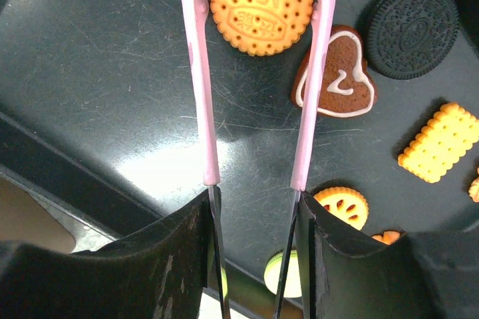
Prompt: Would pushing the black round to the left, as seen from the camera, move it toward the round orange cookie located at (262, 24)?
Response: yes

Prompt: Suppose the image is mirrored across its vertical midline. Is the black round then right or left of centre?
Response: left

